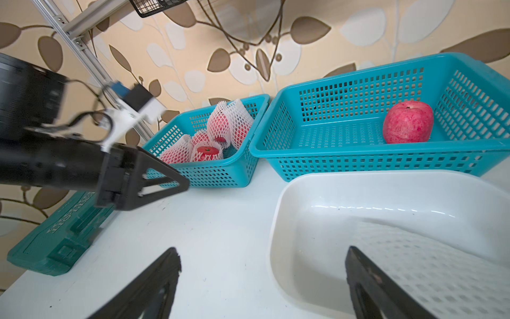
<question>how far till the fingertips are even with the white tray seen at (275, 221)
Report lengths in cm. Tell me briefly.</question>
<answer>Approx. 11.6 centimetres.</answer>
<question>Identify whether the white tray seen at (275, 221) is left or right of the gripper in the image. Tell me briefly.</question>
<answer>Right!</answer>
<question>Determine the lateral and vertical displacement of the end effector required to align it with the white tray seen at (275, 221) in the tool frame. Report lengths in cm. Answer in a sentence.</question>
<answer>The gripper should go 2.1 centimetres right and 9.1 centimetres down.</answer>
